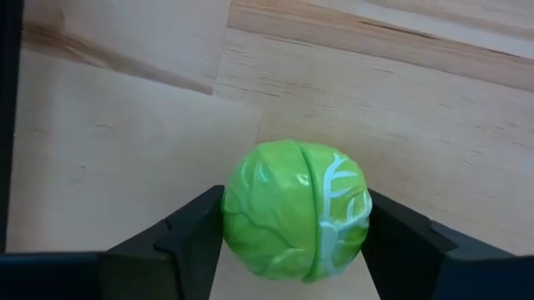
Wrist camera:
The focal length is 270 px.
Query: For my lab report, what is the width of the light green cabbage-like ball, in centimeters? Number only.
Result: 4.9
